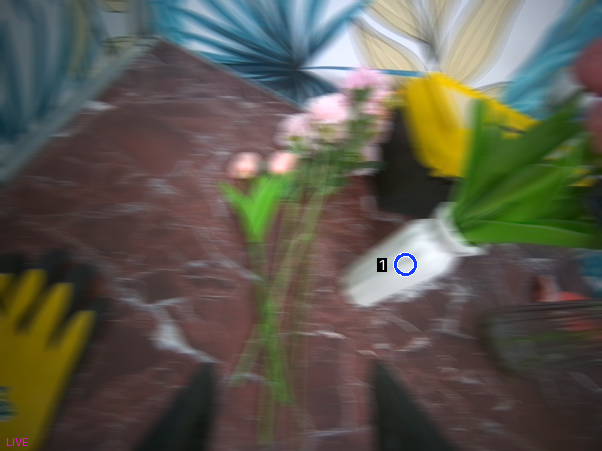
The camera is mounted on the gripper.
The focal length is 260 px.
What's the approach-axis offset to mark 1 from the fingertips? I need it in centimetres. around 17.4 cm
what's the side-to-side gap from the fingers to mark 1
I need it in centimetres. 12.4 cm to the right
